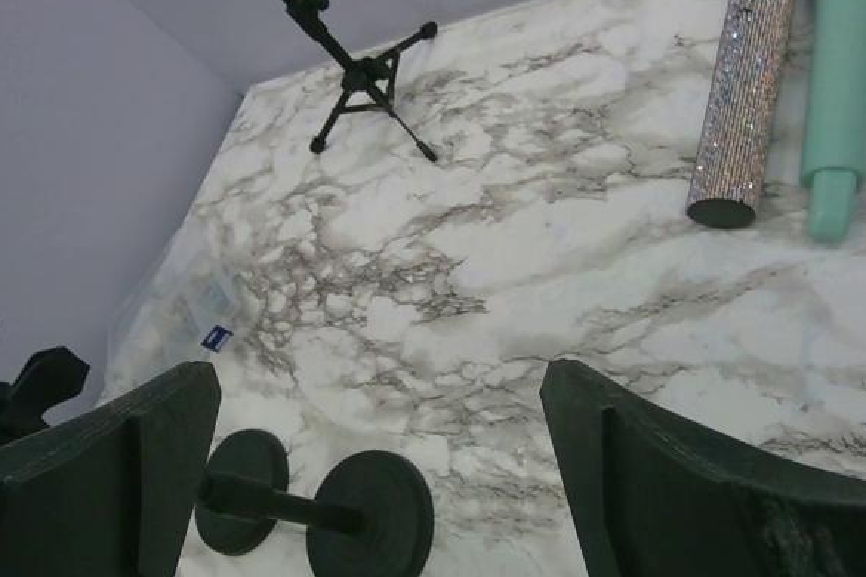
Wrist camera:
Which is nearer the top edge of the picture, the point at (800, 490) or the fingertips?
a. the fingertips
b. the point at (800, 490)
a. the fingertips
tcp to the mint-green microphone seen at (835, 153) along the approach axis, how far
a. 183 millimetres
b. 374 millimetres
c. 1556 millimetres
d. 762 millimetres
a. 183 millimetres
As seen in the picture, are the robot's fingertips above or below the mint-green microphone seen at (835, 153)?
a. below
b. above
a. below
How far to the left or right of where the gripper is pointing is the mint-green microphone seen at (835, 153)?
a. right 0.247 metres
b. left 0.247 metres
a. right 0.247 metres
